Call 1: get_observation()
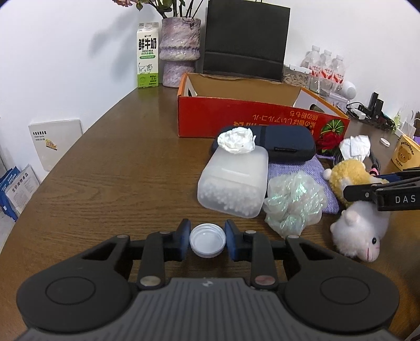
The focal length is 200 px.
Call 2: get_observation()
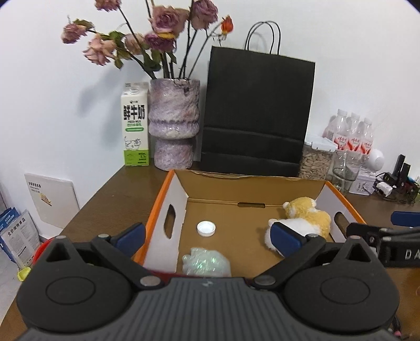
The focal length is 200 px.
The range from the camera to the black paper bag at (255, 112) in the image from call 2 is 440 mm.
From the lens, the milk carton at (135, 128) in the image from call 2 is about 494 mm away.
